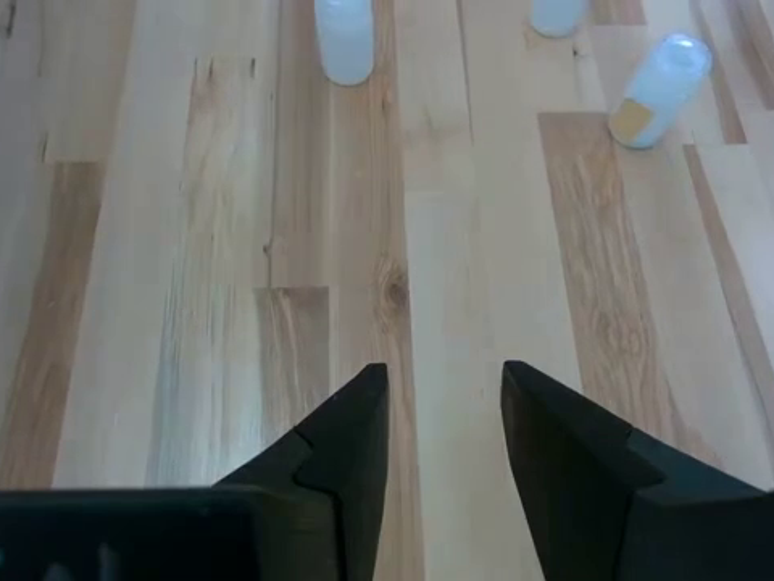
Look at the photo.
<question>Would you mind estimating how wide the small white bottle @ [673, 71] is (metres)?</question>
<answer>0.031 metres wide.</answer>
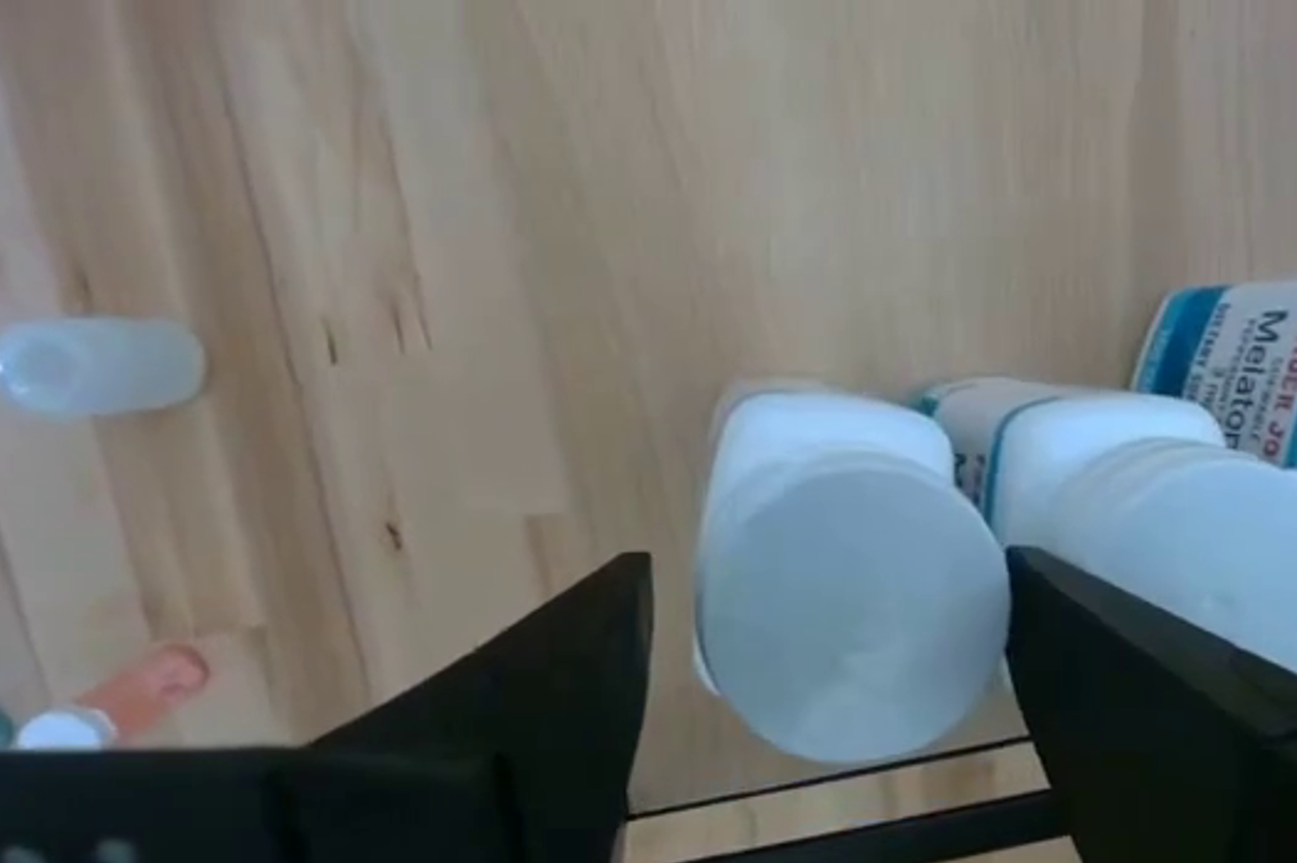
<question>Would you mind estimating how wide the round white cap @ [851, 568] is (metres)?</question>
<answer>0.038 metres wide.</answer>
